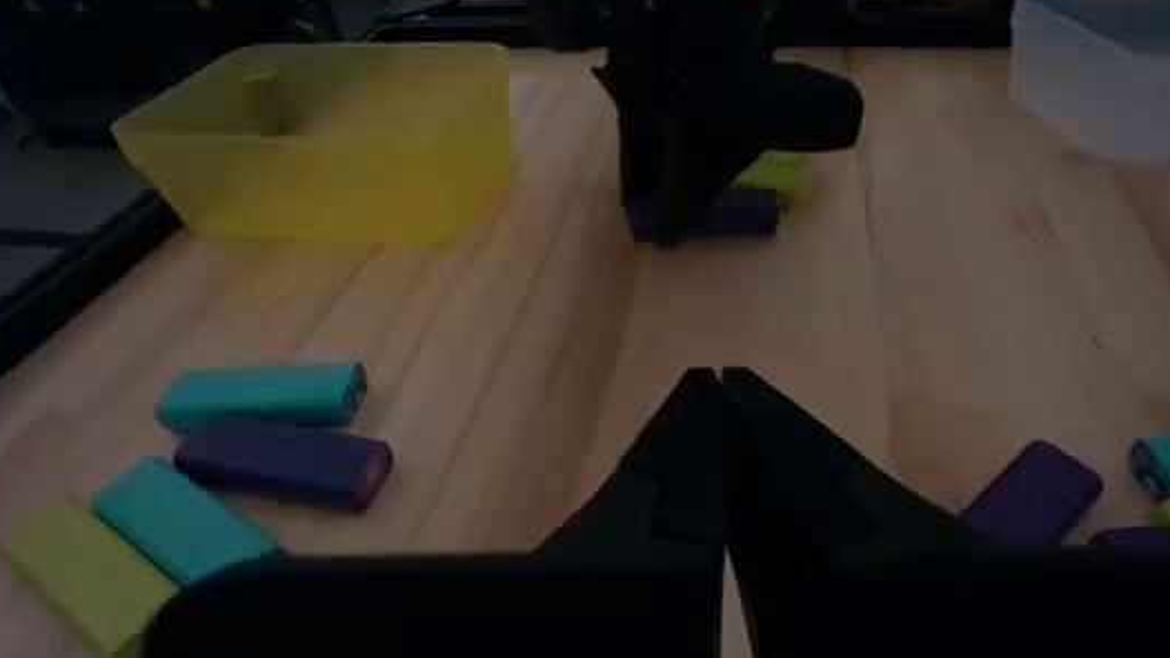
Would sliding the lime green block located at (105, 590) rightward in the image start closing the horizontal gap to the purple block located at (299, 465)?
Answer:
yes
To make the purple block located at (299, 465)'s bounding box enclose the lime green block located at (105, 590) as well, do you extend it on the right or left side?
Answer:
left
Scanning the photo bottom row first and moving up, which gets encountered later, the lime green block located at (105, 590) or the purple block located at (299, 465)?
Answer:
the purple block
